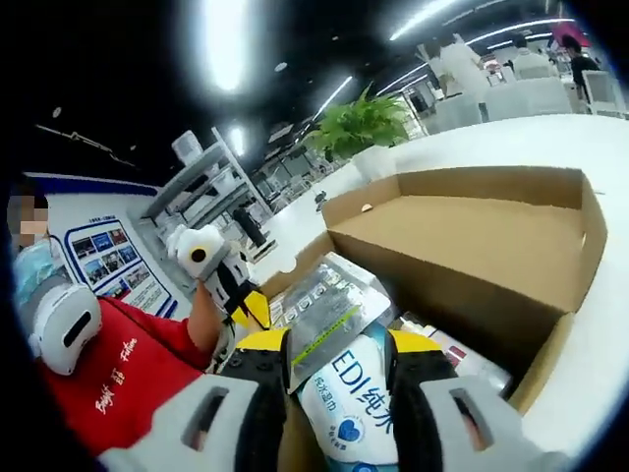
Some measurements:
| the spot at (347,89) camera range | 4.01 m |
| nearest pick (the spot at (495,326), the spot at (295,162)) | The spot at (495,326) |
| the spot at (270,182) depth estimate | 4.89 m |
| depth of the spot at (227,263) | 0.27 m |
